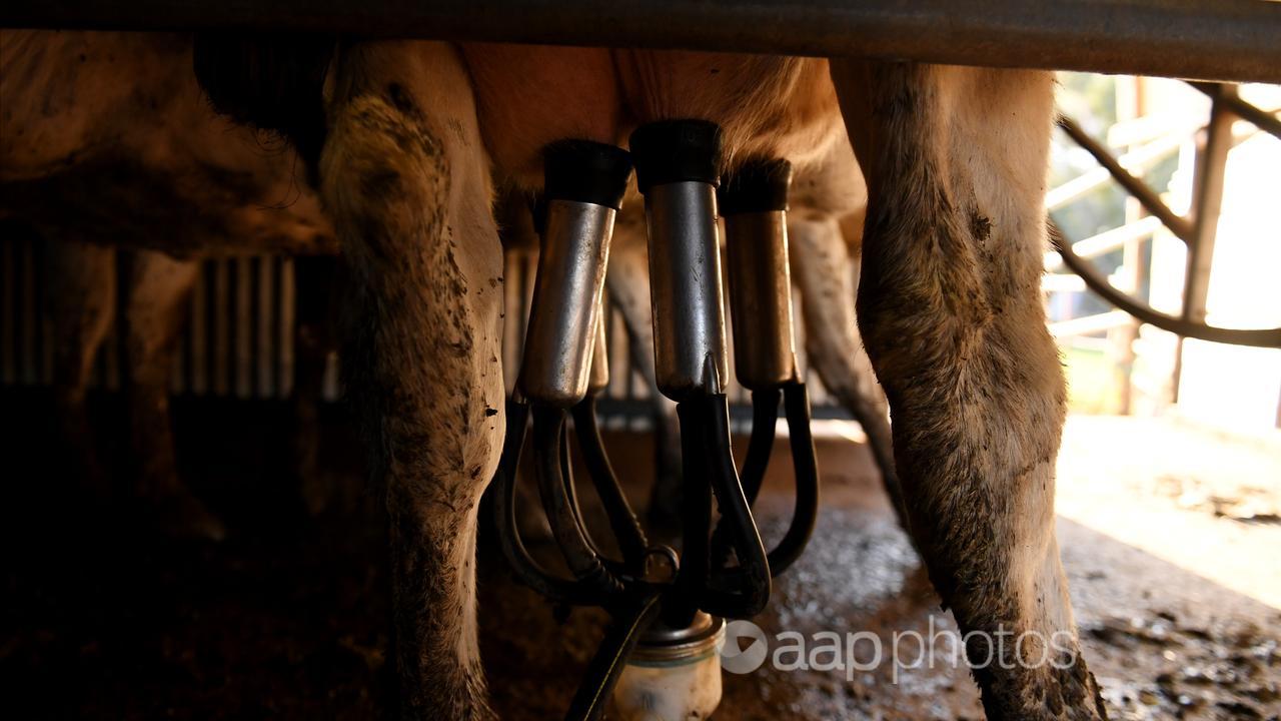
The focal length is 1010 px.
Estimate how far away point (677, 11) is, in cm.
48.8
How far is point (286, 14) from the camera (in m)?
0.492
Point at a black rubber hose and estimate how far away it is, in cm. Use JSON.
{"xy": [694, 521], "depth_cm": 63.5}
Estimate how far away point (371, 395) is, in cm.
59.2
